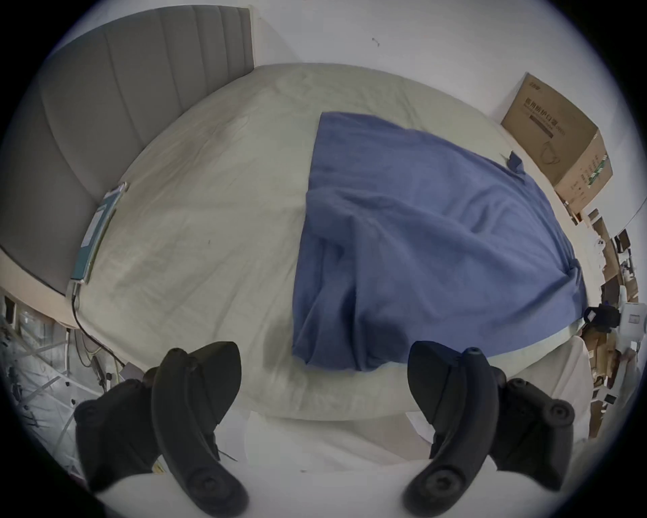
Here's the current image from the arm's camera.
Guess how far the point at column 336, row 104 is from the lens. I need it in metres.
0.292 metres

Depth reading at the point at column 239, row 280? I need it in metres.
0.136 metres

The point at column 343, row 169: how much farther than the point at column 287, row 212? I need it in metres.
0.031 metres

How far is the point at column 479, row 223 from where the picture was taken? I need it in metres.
0.186 metres

